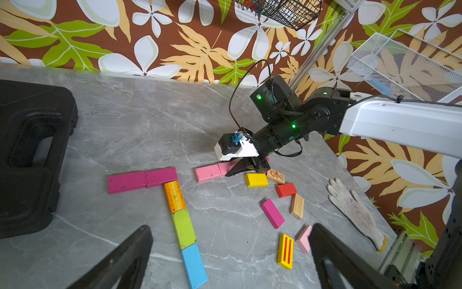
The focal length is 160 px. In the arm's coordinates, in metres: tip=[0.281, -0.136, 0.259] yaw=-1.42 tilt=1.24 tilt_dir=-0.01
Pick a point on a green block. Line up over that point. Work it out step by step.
Green block: at (180, 216)
Where the gripper would land: (167, 276)
Error right in the image ~ 0.000 m
Error up in the image ~ 0.084 m
Image right, in the arm's axes = (cos(yaw), sin(yaw)) = (cos(-1.42), sin(-1.42)) = (0.150, -0.989)
Image up, in the arm's axes = (-sin(yaw), cos(yaw)) = (0.989, 0.150)
Move = error right * image right + error up * image up = 0.000 * (0.150, -0.989) + 0.084 * (0.989, 0.150) = (0.083, 0.013) m
Goal = tip + move = (0.281, -0.136) + (0.083, 0.013) = (0.364, -0.123) m
Distance to move = sqrt(0.083**2 + 0.013**2) = 0.084 m
Lined up already (within 0.02 m)? 0.084 >= 0.02, so no
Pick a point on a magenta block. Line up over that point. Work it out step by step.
Magenta block: at (268, 207)
Where the gripper would land: (167, 276)
Error right in the image ~ 0.206 m
Error up in the image ~ 0.132 m
Image right, in the arm's axes = (cos(yaw), sin(yaw)) = (cos(-1.42), sin(-1.42)) = (0.150, -0.989)
Image up, in the arm's axes = (-sin(yaw), cos(yaw)) = (0.989, 0.150)
Move = error right * image right + error up * image up = 0.206 * (0.150, -0.989) + 0.132 * (0.989, 0.150) = (0.161, -0.184) m
Goal = tip + move = (0.281, -0.136) + (0.161, -0.184) = (0.442, -0.320) m
Distance to move = sqrt(0.161**2 + (-0.184)**2) = 0.244 m
Lined up already (within 0.02 m)? 0.244 >= 0.02, so no
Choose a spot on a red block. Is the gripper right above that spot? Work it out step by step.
Red block: at (286, 190)
Where the gripper would land: (167, 276)
Error right in the image ~ 0.274 m
Error up in the image ~ 0.187 m
Image right, in the arm's axes = (cos(yaw), sin(yaw)) = (cos(-1.42), sin(-1.42)) = (0.150, -0.989)
Image up, in the arm's axes = (-sin(yaw), cos(yaw)) = (0.989, 0.150)
Move = error right * image right + error up * image up = 0.274 * (0.150, -0.989) + 0.187 * (0.989, 0.150) = (0.226, -0.243) m
Goal = tip + move = (0.281, -0.136) + (0.226, -0.243) = (0.507, -0.379) m
Distance to move = sqrt(0.226**2 + (-0.243)**2) = 0.332 m
Lined up (within 0.02 m)? 0.332 >= 0.02, so no
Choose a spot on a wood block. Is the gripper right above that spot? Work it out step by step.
Wood block: at (286, 241)
Where the gripper would land: (167, 276)
Error right in the image ~ 0.243 m
Error up in the image ~ 0.065 m
Image right, in the arm's axes = (cos(yaw), sin(yaw)) = (cos(-1.42), sin(-1.42)) = (0.150, -0.989)
Image up, in the arm's axes = (-sin(yaw), cos(yaw)) = (0.989, 0.150)
Move = error right * image right + error up * image up = 0.243 * (0.150, -0.989) + 0.065 * (0.989, 0.150) = (0.101, -0.231) m
Goal = tip + move = (0.281, -0.136) + (0.101, -0.231) = (0.382, -0.367) m
Distance to move = sqrt(0.101**2 + (-0.231)**2) = 0.252 m
Lined up (within 0.02 m)? 0.252 >= 0.02, so no
